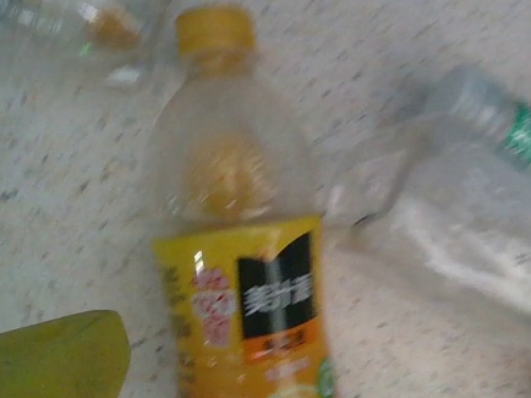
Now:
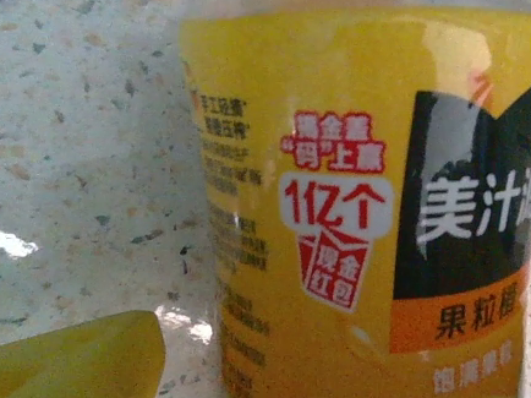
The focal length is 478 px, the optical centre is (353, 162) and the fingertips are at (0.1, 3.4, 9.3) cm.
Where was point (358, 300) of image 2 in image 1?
[228, 343]
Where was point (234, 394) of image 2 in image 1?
out of view
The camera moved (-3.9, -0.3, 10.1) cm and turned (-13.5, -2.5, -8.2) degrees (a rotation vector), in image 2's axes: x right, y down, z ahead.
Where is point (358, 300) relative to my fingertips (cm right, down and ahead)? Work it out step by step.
In image 1: (228, 343)
Lens distortion: small
Corrected for the turn = (228, 343) rotated by (13.5, 2.5, 8.2) degrees = (241, 205)
Disparity in x = 241 - 358 = -117 px
Pixels from centre = 241 - 353 = -112 px
Depth = (focal length × move right - pixels from centre × move ahead) / disparity = (478 × (-3.9) - (-112) × 10.1) / (-117) = (-1864.2 - (-1131.2)) / (-117) = -733 / (-117) = 6.3 cm
Right of the camera = (x - centre x) × depth / focal length = (358 - 353) × 6.3 / 478 = 0.1 cm
Down from the camera = (y - centre y) × depth / focal length = (300 - 162) × 6.3 / 478 = 1.8 cm
Offset = (right, down, depth) - fingertips = (0.1, 1.8, 6.3) - (0.1, 3.4, 9.3) = (0.0, -1.6, -3.0) cm
Would closing now pinch that exact spot? no
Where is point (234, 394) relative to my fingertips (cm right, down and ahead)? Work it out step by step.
In image 1: out of view, so can't triangulate
Depth ≈ 7.4 cm
Right of the camera = (x - centre x) × depth / focal length = (234 - 353) × 7.4 / 478 = -1.8 cm
Down from the camera = (y - centre y) × depth / focal length = (394 - 162) × 7.4 / 478 = 3.6 cm
Offset = (right, down, depth) - fingertips = (-1.8, 3.6, 7.4) - (0.1, 3.4, 9.3) = (-1.9, 0.2, -1.9) cm
Would closing now pinch that exact spot? yes
